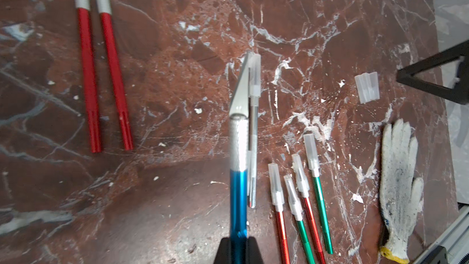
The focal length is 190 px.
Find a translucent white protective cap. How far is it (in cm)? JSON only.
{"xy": [276, 191], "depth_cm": 20.2}
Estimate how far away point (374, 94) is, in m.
0.314
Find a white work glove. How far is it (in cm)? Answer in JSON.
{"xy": [400, 190], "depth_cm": 33.4}
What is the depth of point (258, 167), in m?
0.204
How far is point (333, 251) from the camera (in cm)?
25.2
